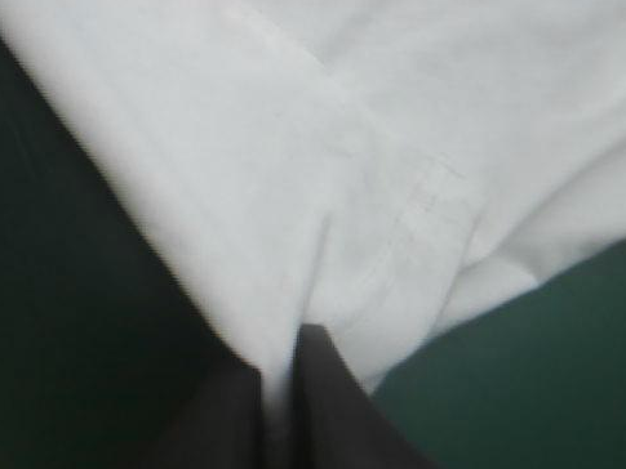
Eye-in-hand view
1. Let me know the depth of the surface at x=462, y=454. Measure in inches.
8.0 in.
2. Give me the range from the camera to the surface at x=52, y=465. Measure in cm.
18.4 cm.
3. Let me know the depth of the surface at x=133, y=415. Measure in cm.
18.9 cm.
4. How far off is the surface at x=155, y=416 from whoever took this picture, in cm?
19.0 cm.
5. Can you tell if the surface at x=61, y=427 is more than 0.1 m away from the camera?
Yes.
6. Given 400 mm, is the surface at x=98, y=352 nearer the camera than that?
Yes.
